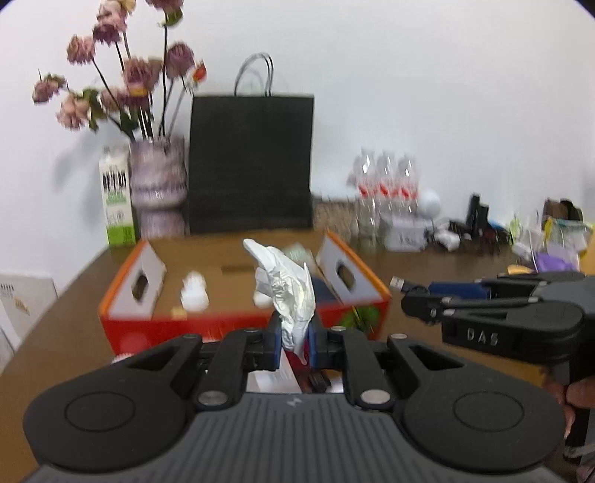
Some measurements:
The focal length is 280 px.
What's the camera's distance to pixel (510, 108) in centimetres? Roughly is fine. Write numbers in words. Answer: Sixty-four centimetres.
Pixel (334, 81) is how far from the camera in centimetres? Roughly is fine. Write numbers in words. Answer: Fifty-nine centimetres.
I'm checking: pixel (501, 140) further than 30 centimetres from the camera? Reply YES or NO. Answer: YES.
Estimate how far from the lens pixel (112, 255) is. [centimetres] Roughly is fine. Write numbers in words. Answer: Fifty-two centimetres.
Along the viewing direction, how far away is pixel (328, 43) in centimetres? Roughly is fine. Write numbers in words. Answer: Fifty-four centimetres.
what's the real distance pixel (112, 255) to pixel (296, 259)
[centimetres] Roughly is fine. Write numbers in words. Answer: Forty-two centimetres.
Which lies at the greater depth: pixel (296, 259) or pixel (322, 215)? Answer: Pixel (322, 215).
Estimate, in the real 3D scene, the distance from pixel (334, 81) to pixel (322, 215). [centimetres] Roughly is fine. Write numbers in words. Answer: Thirty-four centimetres.
